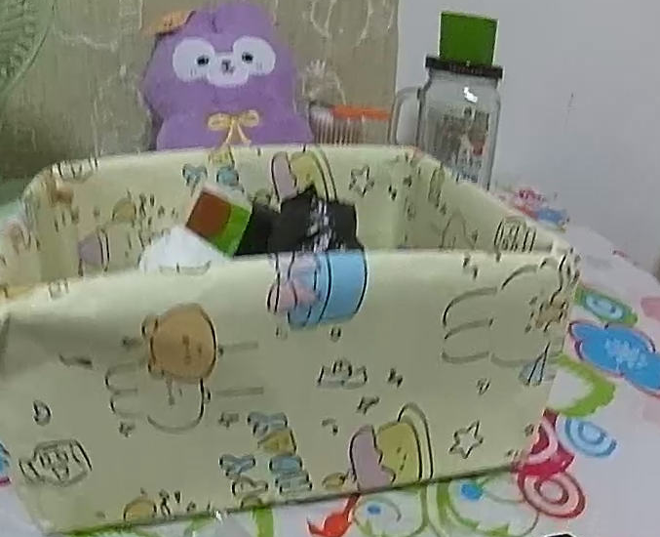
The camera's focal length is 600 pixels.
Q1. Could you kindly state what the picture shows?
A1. The picture shows an open, cartoon-printed container holding a few items on a brightly patterned surface, with a purple stuffed toy and a clear handled jar in the background.

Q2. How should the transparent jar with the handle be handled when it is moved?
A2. It should be held firmly by its handle or body and kept upright, as it may be breakable.

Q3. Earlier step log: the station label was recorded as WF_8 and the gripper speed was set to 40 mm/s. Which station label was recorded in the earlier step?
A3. WF_8

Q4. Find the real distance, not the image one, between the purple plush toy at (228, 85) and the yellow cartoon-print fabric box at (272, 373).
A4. 397 millimetres

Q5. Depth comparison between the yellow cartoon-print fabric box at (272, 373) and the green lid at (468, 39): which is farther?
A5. the green lid

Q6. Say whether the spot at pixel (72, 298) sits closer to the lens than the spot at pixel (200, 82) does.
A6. yes

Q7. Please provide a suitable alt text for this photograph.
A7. A pale yellow box with cartoon prints stands on a colourful tabletop, with a plush toy and a jar behind it.

